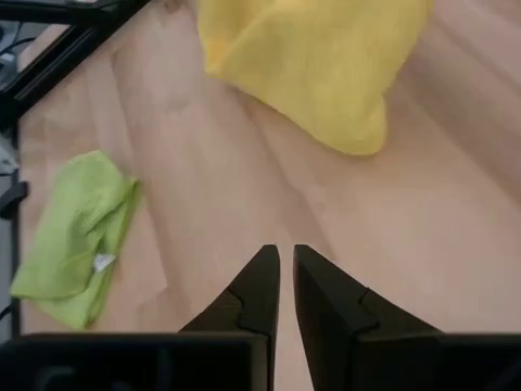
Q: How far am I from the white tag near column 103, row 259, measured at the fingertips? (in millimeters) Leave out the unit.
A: 282
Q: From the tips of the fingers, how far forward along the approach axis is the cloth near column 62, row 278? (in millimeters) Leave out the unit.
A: 192
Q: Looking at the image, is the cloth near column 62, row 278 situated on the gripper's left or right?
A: left
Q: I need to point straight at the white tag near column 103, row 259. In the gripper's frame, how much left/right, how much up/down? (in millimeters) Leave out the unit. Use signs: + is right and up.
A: [-159, -120]
